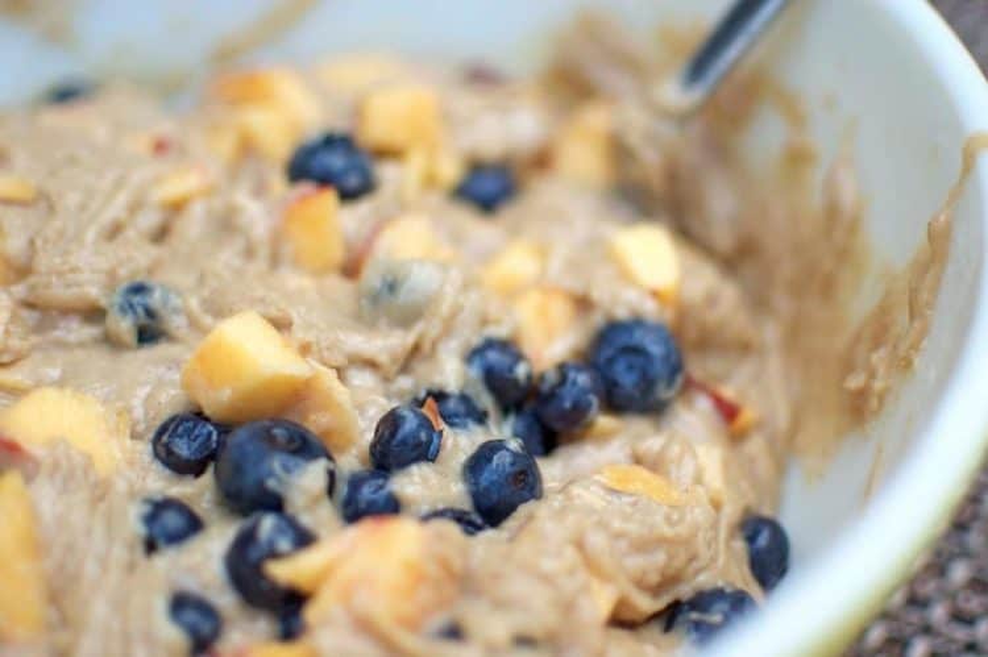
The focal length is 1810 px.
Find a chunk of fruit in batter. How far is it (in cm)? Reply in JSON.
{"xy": [389, 572], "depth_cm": 20.7}
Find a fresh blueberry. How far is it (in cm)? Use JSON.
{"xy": [266, 464], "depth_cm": 22.5}
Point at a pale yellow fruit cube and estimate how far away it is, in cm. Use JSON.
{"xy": [244, 370], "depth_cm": 23.8}
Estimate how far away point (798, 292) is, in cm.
29.6
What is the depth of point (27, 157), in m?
0.29
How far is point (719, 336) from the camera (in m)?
0.29
